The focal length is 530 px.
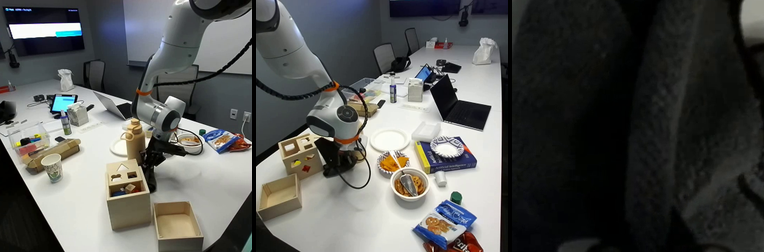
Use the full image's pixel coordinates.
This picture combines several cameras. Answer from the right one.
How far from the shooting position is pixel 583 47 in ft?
0.558

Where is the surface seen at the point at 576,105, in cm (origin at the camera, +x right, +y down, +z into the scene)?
(-2.0, -0.7, 17.1)

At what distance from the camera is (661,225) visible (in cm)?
14.5

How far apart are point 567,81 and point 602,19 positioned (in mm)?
22

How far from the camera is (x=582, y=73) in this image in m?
0.171

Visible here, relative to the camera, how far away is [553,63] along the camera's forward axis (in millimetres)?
168

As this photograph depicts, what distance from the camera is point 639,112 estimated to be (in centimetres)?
16.0

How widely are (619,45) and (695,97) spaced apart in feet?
0.102

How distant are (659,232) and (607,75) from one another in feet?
0.183

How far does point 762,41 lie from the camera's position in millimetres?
234

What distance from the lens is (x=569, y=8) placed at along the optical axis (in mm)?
168

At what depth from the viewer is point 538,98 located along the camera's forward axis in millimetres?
167

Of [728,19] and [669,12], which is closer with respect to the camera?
[669,12]

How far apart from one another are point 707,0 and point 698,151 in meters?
0.049

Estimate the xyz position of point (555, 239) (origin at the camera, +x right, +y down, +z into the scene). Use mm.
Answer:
(-26, 36, 169)

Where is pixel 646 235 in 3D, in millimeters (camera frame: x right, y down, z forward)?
(2, 30, 146)

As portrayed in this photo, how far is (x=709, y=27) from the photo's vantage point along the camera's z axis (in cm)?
19.0

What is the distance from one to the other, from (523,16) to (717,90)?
70mm

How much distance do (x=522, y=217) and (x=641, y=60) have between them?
0.063 metres
